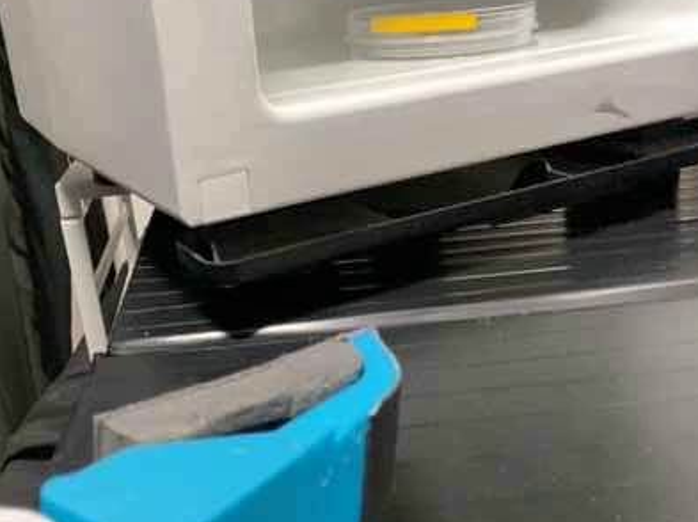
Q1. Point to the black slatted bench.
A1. column 624, row 419

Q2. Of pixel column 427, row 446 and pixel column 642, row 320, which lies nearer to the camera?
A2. pixel column 427, row 446

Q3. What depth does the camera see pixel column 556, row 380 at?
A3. 24.2 cm

